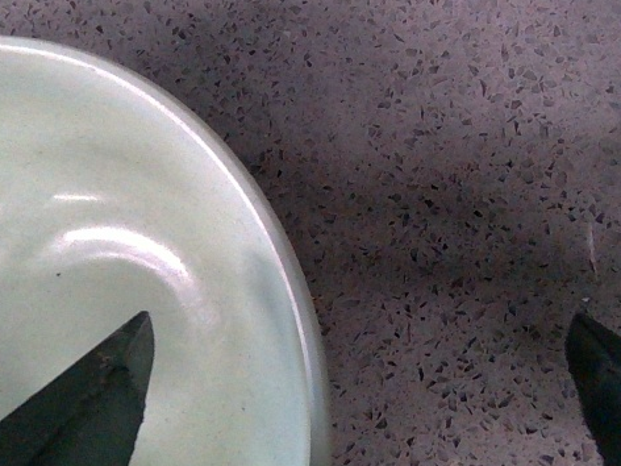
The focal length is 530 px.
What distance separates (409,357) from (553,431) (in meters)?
0.037

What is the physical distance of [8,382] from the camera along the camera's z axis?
143 millimetres

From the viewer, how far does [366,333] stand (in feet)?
0.438

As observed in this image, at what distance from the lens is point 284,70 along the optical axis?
5.55 inches

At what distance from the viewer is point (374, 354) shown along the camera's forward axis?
5.23 inches

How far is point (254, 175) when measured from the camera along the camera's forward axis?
14.0 cm

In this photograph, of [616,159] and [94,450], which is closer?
[94,450]

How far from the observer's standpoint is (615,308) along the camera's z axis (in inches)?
4.92

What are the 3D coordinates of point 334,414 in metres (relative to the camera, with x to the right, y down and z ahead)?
(0.006, 0.045, 0.133)

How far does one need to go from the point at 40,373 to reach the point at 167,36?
10.0 centimetres

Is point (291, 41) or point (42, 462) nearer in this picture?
point (42, 462)

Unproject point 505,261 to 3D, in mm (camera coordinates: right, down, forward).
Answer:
(48, 7, 129)

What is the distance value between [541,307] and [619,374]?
0.042m

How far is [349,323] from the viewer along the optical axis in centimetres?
13.4

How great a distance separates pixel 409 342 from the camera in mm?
132

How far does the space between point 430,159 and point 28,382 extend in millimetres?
124

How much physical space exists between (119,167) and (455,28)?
9.3cm

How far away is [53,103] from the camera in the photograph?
4.06 inches

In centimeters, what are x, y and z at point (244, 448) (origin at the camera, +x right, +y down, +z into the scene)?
(-1.6, 5.2, 12.9)

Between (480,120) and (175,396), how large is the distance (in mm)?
106

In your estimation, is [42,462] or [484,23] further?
[484,23]
